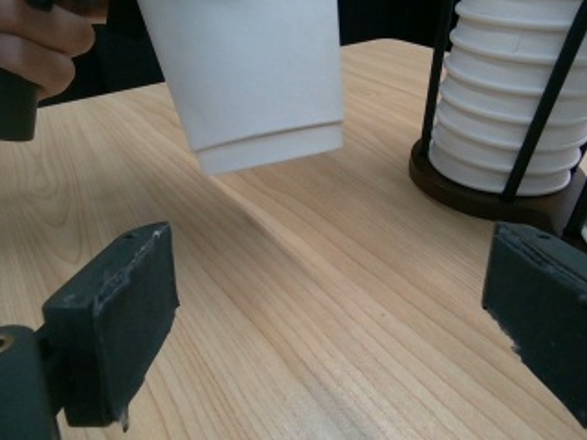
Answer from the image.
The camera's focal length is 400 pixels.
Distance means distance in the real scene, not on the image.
- spatial distance point (33, 239) to point (270, 182): 14 cm.
- spatial distance point (345, 242) to point (87, 200): 17 cm.
- spatial distance point (316, 347) to point (479, 307): 8 cm.
- point (345, 242) distance to camera: 22 cm.
- depth reading for point (274, 230): 23 cm.
- excess range of point (33, 239) relative to point (316, 347): 6 cm.
- point (479, 307) observed depth: 18 cm.
- point (270, 182) observed depth: 27 cm.
